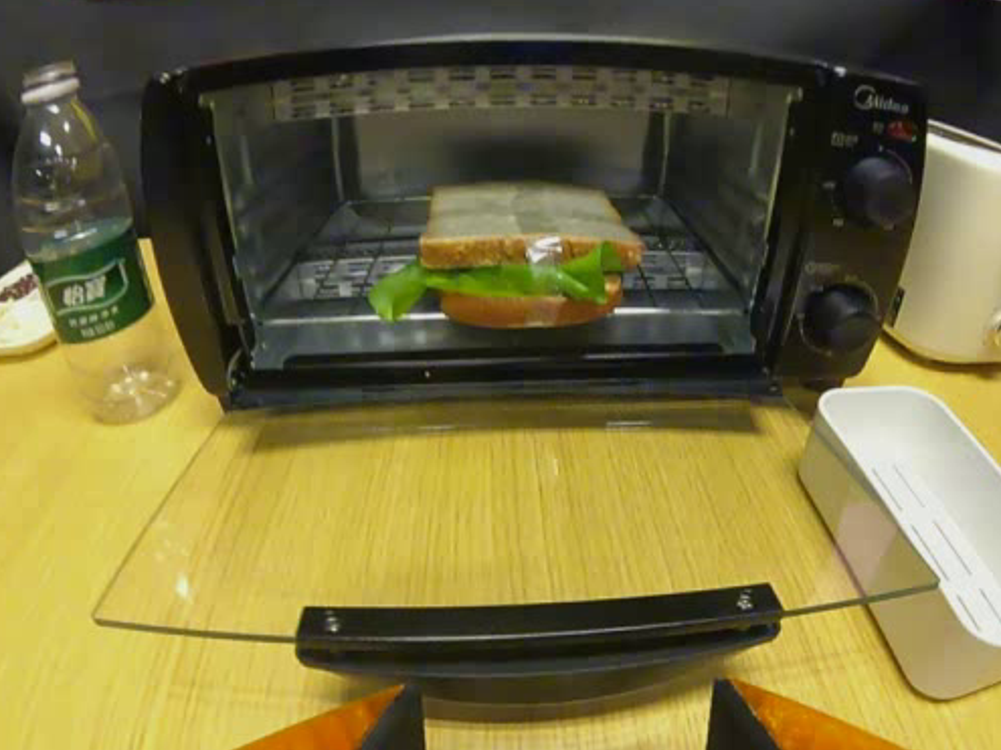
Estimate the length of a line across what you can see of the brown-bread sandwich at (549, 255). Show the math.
Physical size ≈ 9.8 cm
Edge pixels: (419, 255), (640, 255)
Size in the image = 640 − 419 = 221 px
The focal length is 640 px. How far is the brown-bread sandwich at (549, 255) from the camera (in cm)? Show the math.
Depth = focal length × physical size ÷ size in the image = 640 × 9.8 ÷ 221 = 28.4 cm
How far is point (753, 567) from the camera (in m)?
0.24
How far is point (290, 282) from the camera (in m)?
0.32
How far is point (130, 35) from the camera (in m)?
0.43
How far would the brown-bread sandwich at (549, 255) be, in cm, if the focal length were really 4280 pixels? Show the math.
Depth = focal length × physical size ÷ size in the image = 4280 × 9.8 ÷ 221 = 189.8 cm
